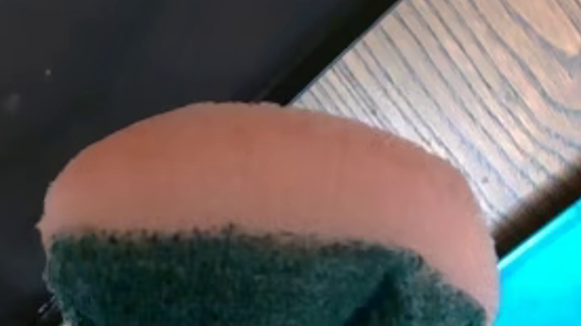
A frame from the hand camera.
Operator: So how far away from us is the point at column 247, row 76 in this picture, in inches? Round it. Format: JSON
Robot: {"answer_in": 11}
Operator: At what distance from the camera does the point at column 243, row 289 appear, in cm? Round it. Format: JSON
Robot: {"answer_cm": 6}
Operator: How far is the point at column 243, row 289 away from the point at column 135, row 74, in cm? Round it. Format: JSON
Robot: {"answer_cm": 22}
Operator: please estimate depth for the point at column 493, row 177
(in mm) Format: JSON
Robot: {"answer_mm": 296}
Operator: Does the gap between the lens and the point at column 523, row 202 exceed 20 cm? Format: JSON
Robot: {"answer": true}
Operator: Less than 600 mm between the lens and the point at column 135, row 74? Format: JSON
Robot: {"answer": true}
